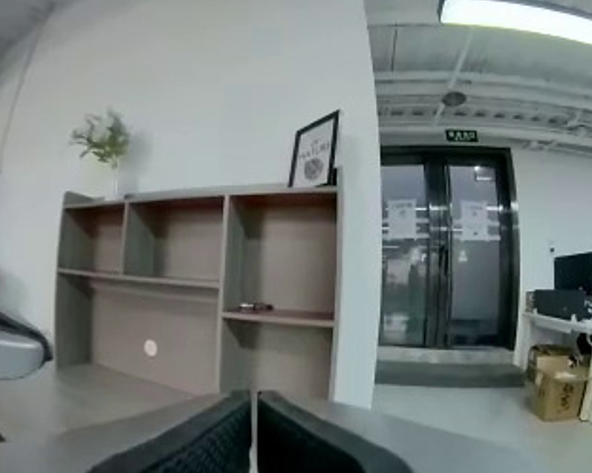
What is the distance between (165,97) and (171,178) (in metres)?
0.223

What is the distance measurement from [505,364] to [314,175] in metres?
2.599

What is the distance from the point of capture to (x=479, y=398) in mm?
1693

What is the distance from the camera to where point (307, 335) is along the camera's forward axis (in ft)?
1.588

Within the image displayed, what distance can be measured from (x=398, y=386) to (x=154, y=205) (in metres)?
2.131

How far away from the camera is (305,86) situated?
1.794 feet

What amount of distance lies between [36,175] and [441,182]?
8.642ft

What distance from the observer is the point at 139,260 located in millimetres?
507

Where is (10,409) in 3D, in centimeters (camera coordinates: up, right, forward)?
(-28.1, -45.3, 27.9)

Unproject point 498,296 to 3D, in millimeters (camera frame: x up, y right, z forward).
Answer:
(-469, 1696, 2166)

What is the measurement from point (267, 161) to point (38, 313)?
793mm

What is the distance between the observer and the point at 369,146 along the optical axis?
50.7 cm

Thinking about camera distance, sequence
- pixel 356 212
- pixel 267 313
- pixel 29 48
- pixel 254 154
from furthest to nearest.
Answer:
1. pixel 29 48
2. pixel 254 154
3. pixel 356 212
4. pixel 267 313

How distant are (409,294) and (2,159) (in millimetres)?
2686

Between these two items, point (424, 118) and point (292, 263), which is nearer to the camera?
point (292, 263)

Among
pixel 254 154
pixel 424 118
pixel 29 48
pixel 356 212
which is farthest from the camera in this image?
pixel 424 118

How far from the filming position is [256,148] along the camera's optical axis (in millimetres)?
548

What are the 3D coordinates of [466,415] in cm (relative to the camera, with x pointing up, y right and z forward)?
(-105.7, 107.0, 147.2)

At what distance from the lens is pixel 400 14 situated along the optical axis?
3.564ft

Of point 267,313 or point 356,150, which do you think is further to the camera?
point 356,150

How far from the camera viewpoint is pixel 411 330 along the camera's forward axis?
2248mm

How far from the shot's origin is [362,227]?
48.9cm

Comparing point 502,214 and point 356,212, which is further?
point 502,214
